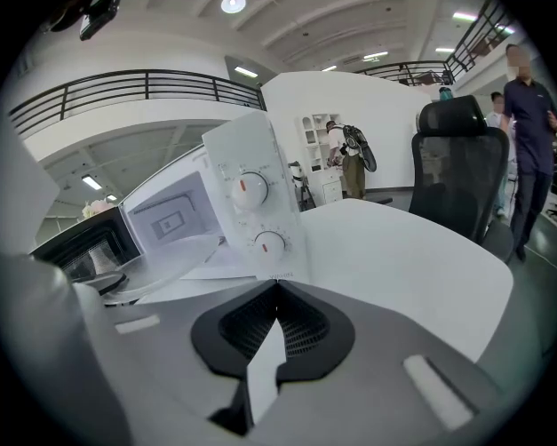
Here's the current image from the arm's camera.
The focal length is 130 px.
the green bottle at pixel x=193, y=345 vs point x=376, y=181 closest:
No green bottle in this image
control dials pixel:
x=252, y=188
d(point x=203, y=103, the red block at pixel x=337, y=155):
Not in frame
